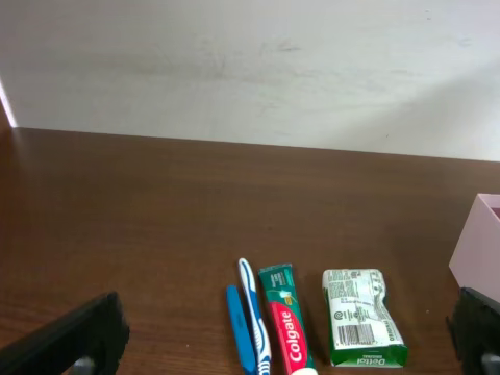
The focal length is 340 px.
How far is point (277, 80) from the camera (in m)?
0.579
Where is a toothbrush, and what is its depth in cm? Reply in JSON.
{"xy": [261, 342], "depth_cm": 26.1}
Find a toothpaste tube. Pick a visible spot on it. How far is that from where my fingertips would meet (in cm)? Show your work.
Where the fingertips would meet: at (288, 308), depth ~ 9.5 cm
Toothpaste tube: at (275, 275), depth ~ 32.8 cm
Forward = object depth - fingertip depth = 32.8 - 9.5 = 23.3 cm
Right of the fingertips ~ -1.5 cm
Down from the fingertips ~ 5.0 cm
Total distance = sqrt(forward**2 + right**2 + down**2) = sqrt(23.3**2 + (-1.5)**2 + 5.0**2) = 23.9 cm
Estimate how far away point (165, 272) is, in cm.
33.9
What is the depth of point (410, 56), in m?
0.546
